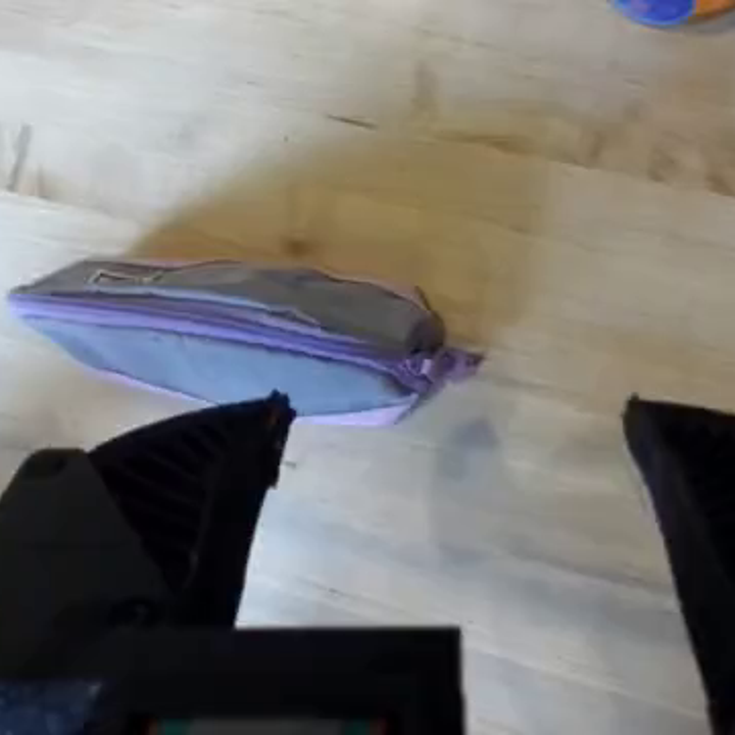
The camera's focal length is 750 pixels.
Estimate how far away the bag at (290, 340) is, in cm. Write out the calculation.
Real size: about 24.4 cm
Edges: (11, 294), (470, 371)
Apparent size = sqrt((470 - 11)^2 + (371 - 294)^2) = 465 px
Depth = focal length * real size / apparent size = 750 * 24.4 / 465 = 39.4 cm
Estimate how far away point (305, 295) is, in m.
0.385
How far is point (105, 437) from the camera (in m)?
0.463
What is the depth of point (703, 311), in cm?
42.1
